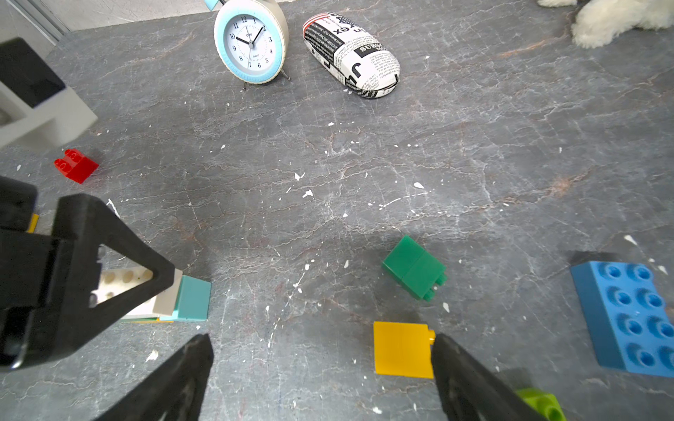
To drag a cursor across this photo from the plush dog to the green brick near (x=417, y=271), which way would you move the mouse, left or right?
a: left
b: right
a: left
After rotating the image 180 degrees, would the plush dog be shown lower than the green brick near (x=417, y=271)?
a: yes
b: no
a: yes
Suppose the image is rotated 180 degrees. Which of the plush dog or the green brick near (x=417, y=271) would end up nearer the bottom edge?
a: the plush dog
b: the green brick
a: the plush dog
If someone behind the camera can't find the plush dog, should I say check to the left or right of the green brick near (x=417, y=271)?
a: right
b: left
a: right
